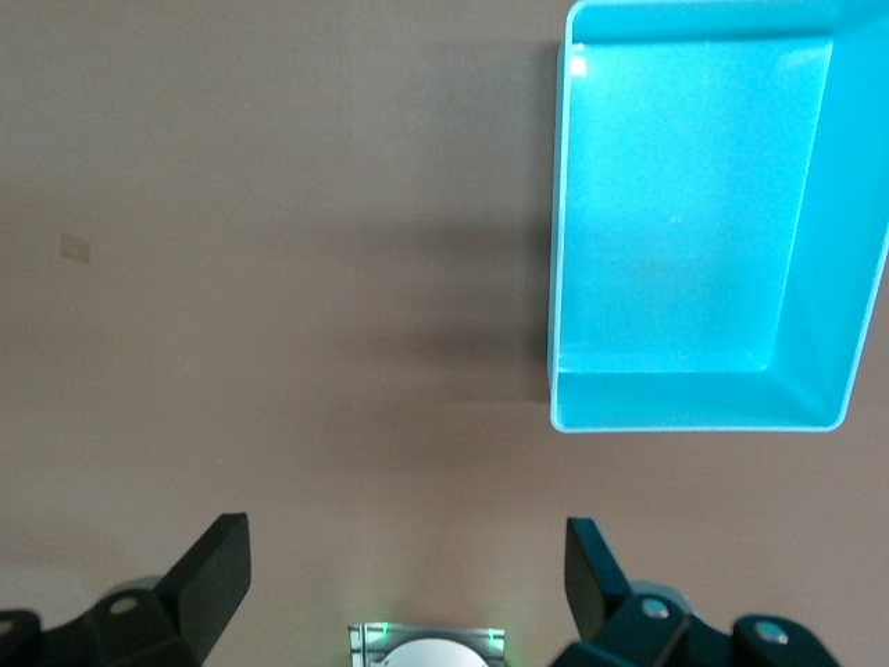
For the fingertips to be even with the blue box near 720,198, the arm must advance 32.7 cm.
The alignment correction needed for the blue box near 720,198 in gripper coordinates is 25.6 cm right and 14.5 cm up.
